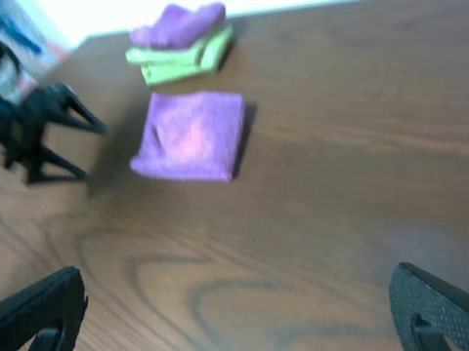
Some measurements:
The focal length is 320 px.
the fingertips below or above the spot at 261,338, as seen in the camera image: above
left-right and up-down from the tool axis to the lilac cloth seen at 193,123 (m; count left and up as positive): [0.054, -0.045]
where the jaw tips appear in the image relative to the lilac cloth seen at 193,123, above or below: below
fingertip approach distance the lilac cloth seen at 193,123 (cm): 35.0
